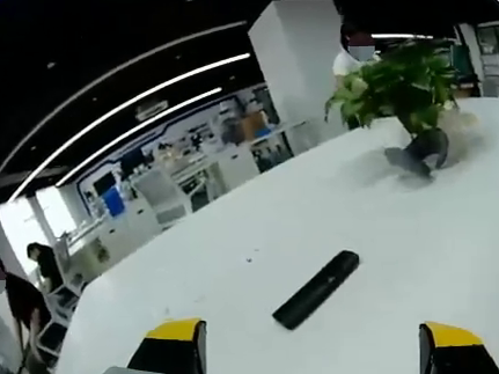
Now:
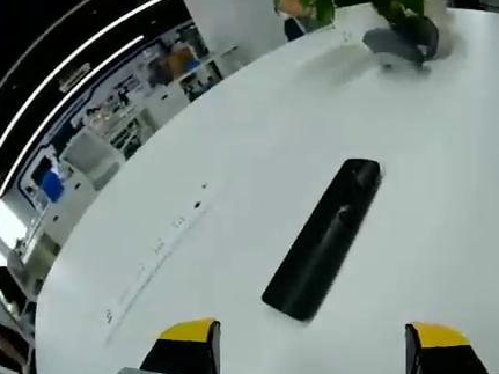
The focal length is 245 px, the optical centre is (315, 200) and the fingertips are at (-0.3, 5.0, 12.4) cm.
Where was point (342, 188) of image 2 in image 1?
[333, 267]
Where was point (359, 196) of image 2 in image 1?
[341, 274]
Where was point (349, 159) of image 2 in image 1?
[344, 250]
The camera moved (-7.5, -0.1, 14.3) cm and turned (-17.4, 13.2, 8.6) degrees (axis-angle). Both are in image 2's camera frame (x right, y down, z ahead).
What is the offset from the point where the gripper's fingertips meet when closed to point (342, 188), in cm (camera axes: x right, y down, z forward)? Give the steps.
In image 1: (333, 267)
Lens distortion: small
Without the rotation = (333, 267) rotated by (17.4, -13.2, -8.6) degrees = (280, 192)
Shift in x = 280 - 342 = -62 px
Pixels from centre = 280 - 315 = -35 px
Depth = (focal length * move right - pixels from centre * move ahead) / shift = (245 * (-7.5) - (-35) * 14.3) / (-62) = (-1837.5 - (-500.5)) / (-62) = -1337 / (-62) = 21.6 cm
Right of the camera = (x - centre x) * depth / focal length = (342 - 315) * 21.6 / 245 = 2.4 cm
Down from the camera = (y - centre y) * depth / focal length = (188 - 200) * 21.6 / 245 = -1.1 cm
From the fingertips = (right, down, depth) - fingertips = (2.4, -1.1, 21.6) - (-0.3, 5.0, 12.4) = (2.7, -6.1, 9.2) cm
Between the fingers? no
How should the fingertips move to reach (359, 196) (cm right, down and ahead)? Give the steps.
In image 1: (341, 274)
Lens distortion: small
Without the rotation = (341, 274) rotated by (17.4, -13.2, -8.6) degrees = (289, 197)
Shift in x = 289 - 359 = -70 px
Pixels from centre = 289 - 315 = -26 px
Depth = (focal length * move right - pixels from centre * move ahead) / shift = (245 * (-7.5) - (-26) * 14.3) / (-70) = (-1837.5 - (-371.8)) / (-70) = -1465.7 / (-70) = 20.9 cm
Right of the camera = (x - centre x) * depth / focal length = (359 - 315) * 20.9 / 245 = 3.8 cm
Down from the camera = (y - centre y) * depth / focal length = (196 - 200) * 20.9 / 245 = -0.3 cm
From the fingertips = (right, down, depth) - fingertips = (3.8, -0.3, 20.9) - (-0.3, 5.0, 12.4) = (4.1, -5.3, 8.5) cm
Between the fingers? no
